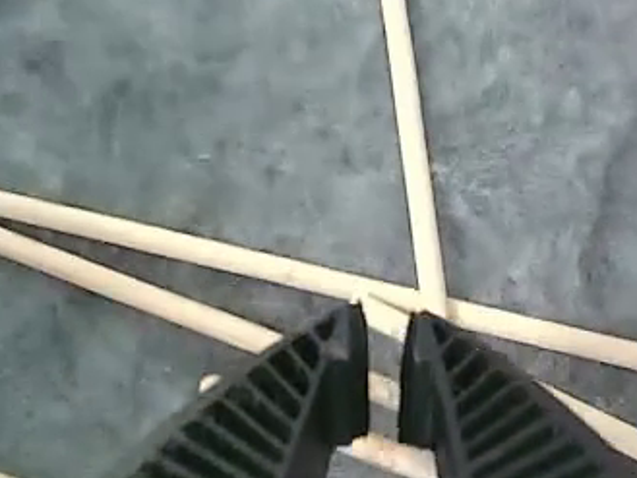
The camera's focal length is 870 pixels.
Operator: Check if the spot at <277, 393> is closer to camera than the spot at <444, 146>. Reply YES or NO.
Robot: YES
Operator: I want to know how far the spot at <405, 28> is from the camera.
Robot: Around 202 millimetres
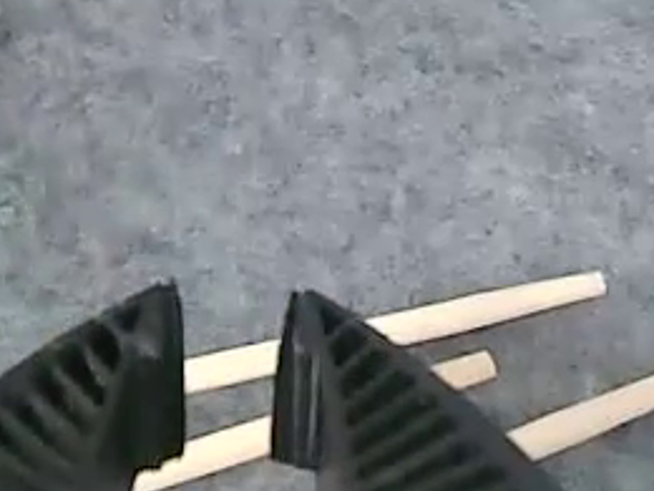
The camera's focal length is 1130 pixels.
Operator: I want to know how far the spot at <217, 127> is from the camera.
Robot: Around 207 millimetres
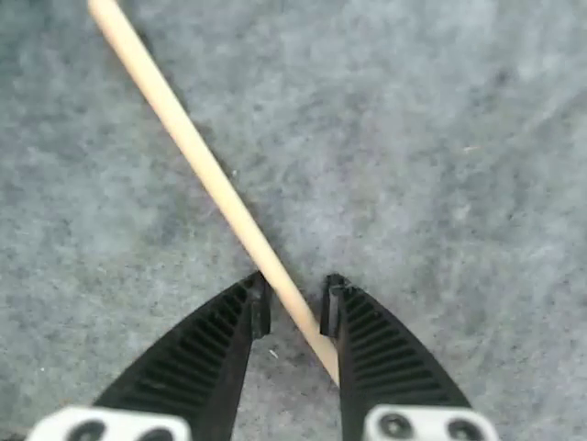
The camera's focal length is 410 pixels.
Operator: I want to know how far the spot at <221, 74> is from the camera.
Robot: Around 95 millimetres
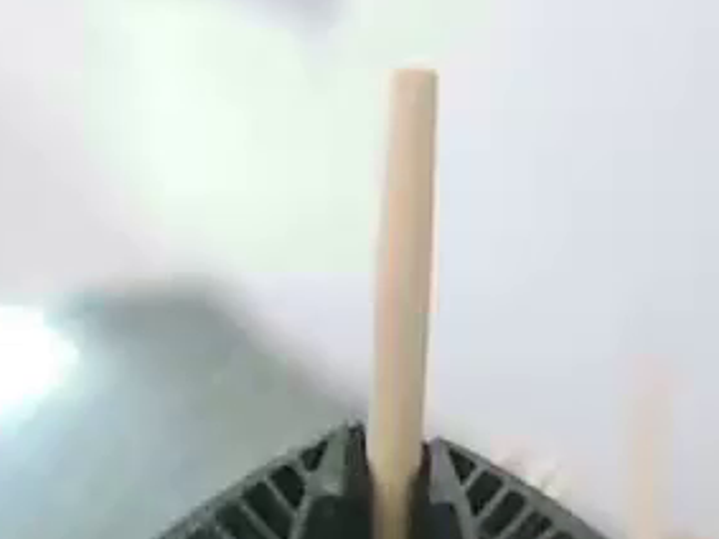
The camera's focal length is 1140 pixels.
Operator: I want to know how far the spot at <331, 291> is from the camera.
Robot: Around 790 millimetres
